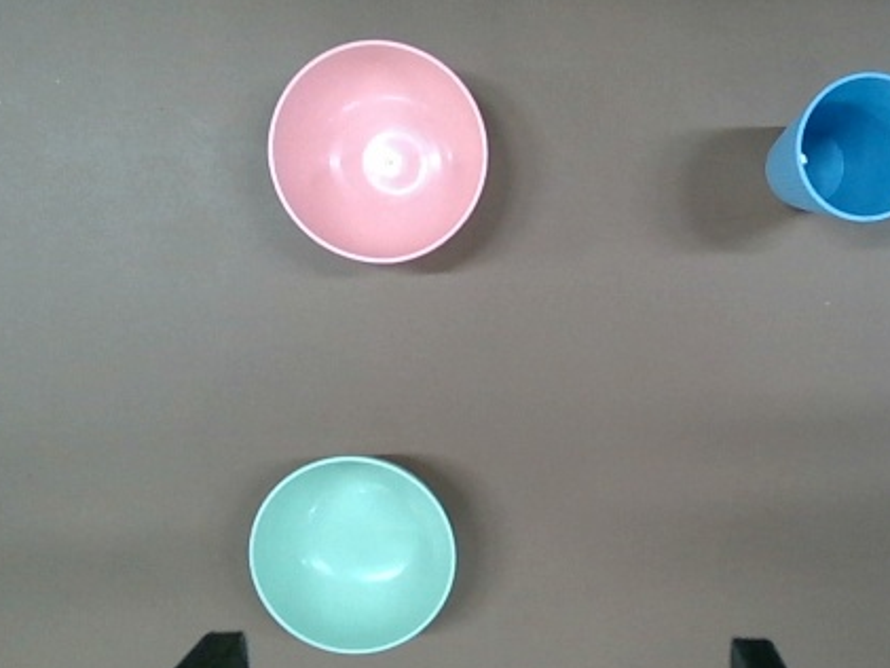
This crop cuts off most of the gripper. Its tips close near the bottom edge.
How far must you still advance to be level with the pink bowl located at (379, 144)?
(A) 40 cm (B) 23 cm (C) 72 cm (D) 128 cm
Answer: (A) 40 cm
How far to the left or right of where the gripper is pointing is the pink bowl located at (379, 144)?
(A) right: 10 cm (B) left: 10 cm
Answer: (B) left: 10 cm
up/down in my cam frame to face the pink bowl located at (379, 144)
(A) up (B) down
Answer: (A) up
